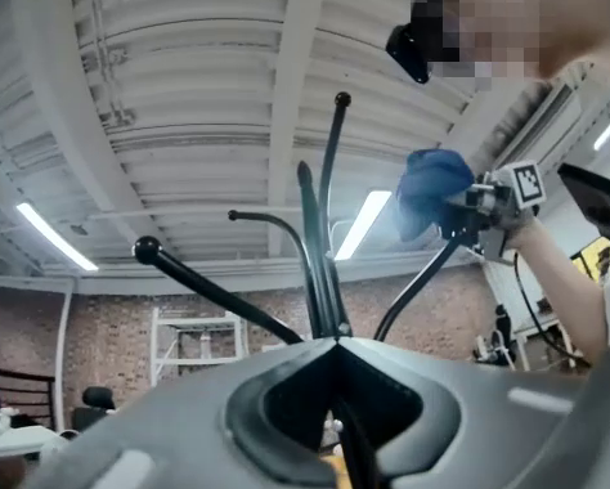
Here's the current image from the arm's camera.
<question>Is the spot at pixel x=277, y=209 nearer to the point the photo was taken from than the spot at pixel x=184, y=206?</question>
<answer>Yes</answer>
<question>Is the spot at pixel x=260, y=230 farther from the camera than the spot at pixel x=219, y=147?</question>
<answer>Yes</answer>
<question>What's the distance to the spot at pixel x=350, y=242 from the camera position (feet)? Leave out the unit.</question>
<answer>6.1</answer>
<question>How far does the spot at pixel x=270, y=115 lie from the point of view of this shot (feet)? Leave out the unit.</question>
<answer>4.1</answer>
